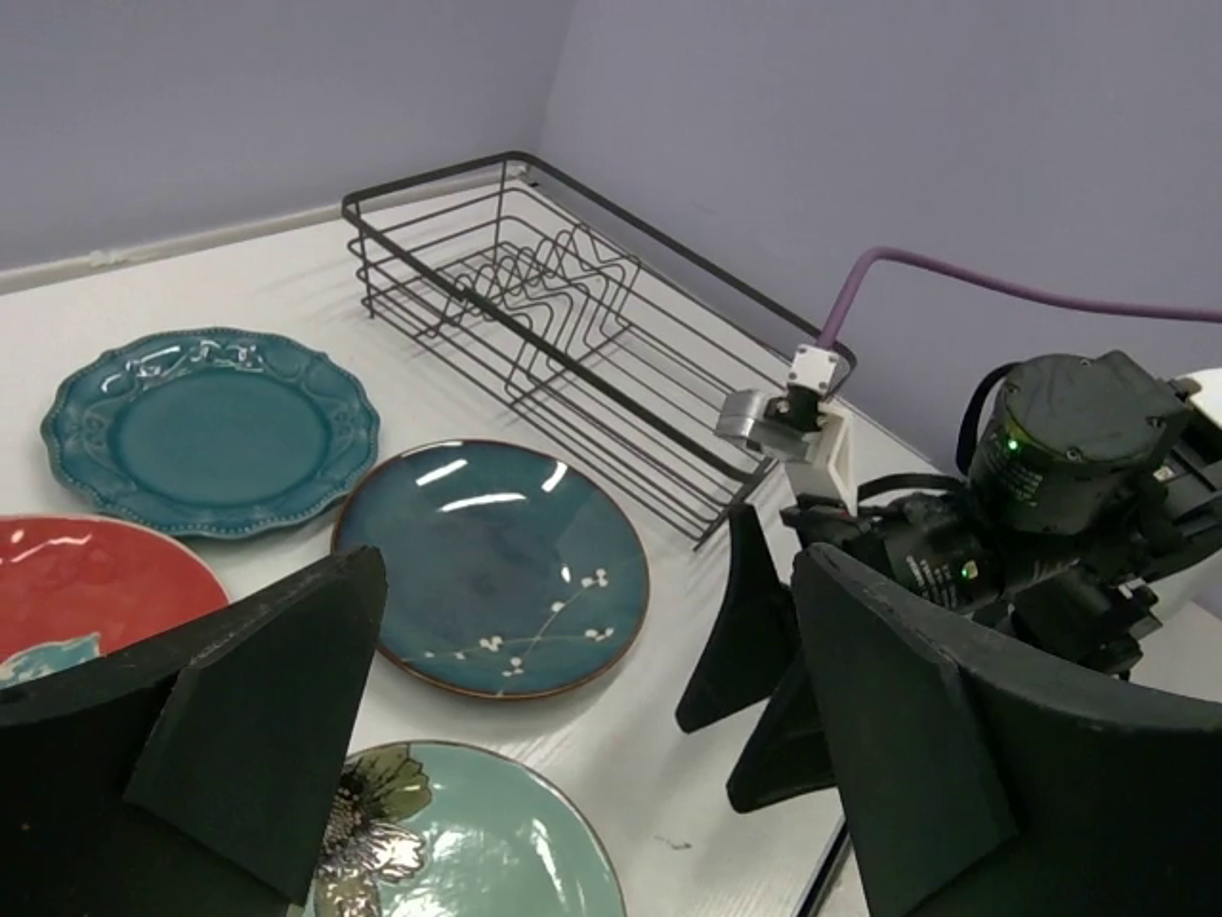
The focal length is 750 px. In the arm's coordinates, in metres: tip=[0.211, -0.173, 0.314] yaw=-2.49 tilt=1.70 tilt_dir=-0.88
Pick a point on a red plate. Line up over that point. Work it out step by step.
Red plate: pixel (90, 587)
Going straight down, the gripper lands: below the image
Offset right in the image ≈ -0.207 m
Offset up in the image ≈ 0.155 m
Image right, in the arm's axes = (cos(yaw), sin(yaw)) = (cos(-2.49), sin(-2.49)) = (-0.795, -0.606)
Image up, in the arm's axes = (-sin(yaw), cos(yaw)) = (0.606, -0.795)
Move = offset right * image right + offset up * image up = -0.207 * (-0.795, -0.606) + 0.155 * (0.606, -0.795) = (0.258, 0.002) m
Goal = tip + move = (0.211, -0.173) + (0.258, 0.002) = (0.469, -0.171) m
Length of the move = sqrt(0.258^2 + 0.002^2) = 0.258 m
Lined up to begin with (within 0.02 m)? 0.258 >= 0.02, so no
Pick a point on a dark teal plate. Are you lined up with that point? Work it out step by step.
Dark teal plate: pixel (516, 562)
Going straight down, the gripper lands: below the image
Offset right in the image ≈ 0.028 m
Offset up in the image ≈ 0.240 m
Image right, in the arm's axes = (cos(yaw), sin(yaw)) = (cos(-2.49), sin(-2.49)) = (-0.795, -0.606)
Image up, in the arm's axes = (-sin(yaw), cos(yaw)) = (0.606, -0.795)
Move = offset right * image right + offset up * image up = 0.028 * (-0.795, -0.606) + 0.240 * (0.606, -0.795) = (0.123, -0.208) m
Goal = tip + move = (0.211, -0.173) + (0.123, -0.208) = (0.334, -0.381) m
Length of the move = sqrt(0.123^2 + (-0.208)^2) = 0.242 m
Lined up (within 0.02 m)? 0.242 >= 0.02, so no
